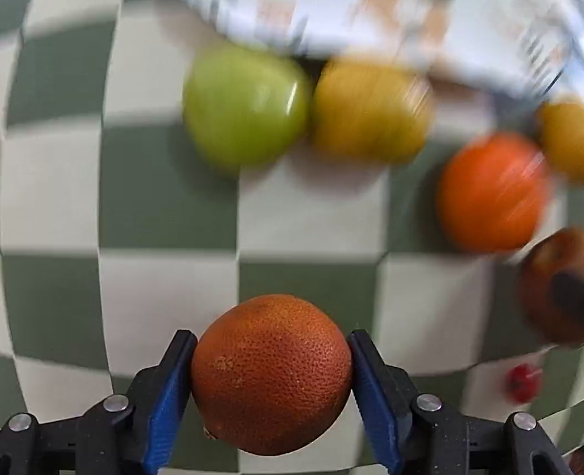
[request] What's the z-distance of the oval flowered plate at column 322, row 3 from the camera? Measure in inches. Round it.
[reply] 6 inches
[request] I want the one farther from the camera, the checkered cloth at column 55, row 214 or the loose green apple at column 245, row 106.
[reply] The checkered cloth
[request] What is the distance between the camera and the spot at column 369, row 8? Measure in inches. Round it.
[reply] 6 inches
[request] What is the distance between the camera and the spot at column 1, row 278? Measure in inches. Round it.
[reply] 6 inches
